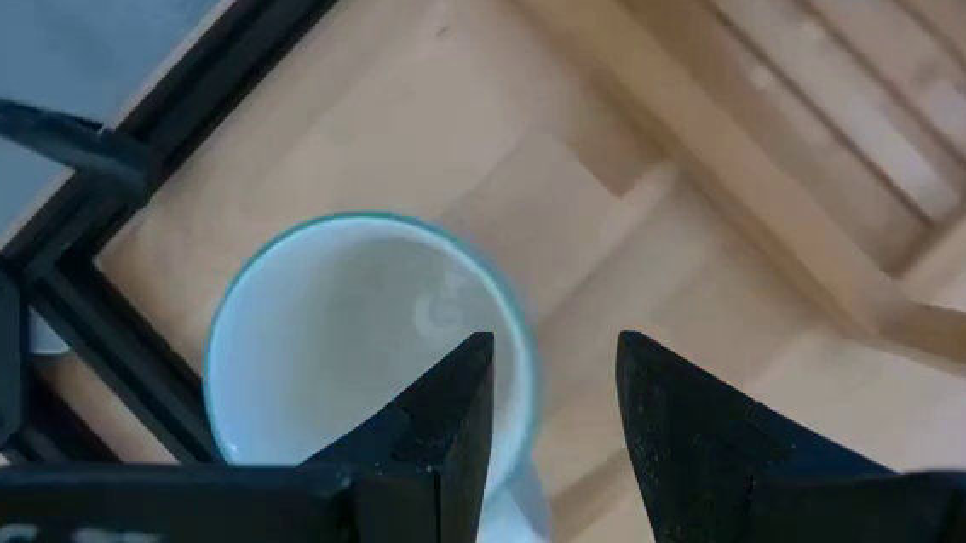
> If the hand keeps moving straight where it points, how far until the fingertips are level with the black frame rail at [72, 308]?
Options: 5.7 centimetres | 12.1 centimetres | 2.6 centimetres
12.1 centimetres
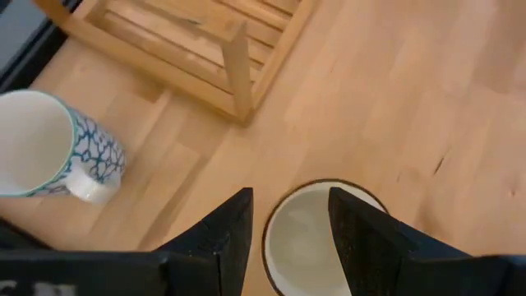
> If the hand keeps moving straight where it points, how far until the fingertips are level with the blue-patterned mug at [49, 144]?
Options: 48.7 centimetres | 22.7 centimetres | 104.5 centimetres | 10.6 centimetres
10.6 centimetres
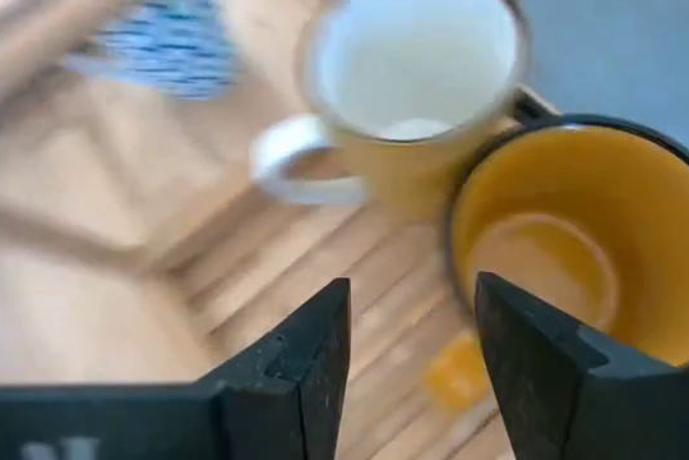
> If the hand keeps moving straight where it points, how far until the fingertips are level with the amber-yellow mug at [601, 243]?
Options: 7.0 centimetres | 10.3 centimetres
10.3 centimetres
